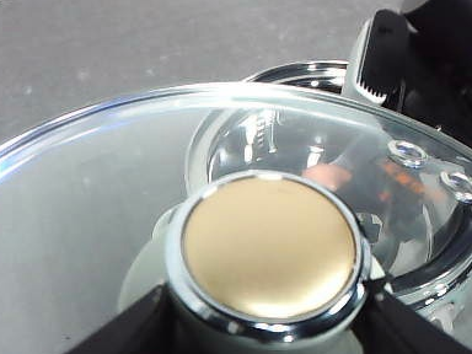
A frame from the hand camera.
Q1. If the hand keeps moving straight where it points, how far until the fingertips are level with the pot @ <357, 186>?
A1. 8.7 centimetres

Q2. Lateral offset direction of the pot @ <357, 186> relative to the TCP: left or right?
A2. right

